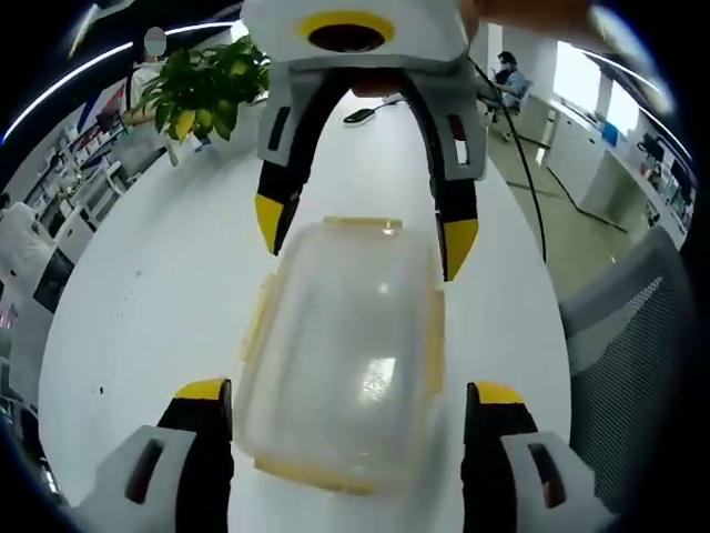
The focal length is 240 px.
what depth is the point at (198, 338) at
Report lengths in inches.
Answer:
8.2 in or so.
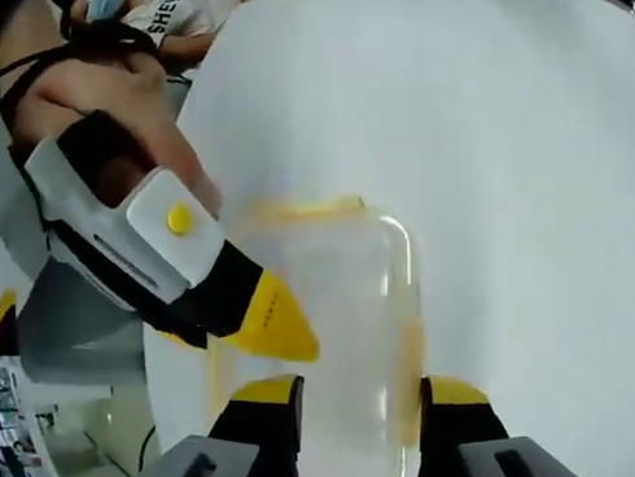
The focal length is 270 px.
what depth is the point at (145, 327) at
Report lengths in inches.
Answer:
10.7 in or so.
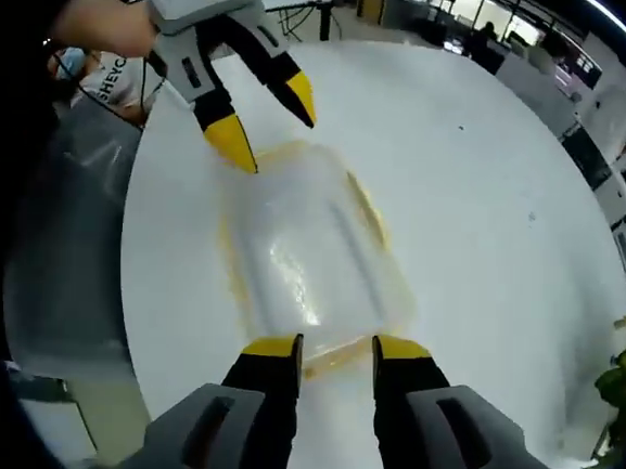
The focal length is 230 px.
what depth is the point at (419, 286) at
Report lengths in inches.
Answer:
8.5 in or so.
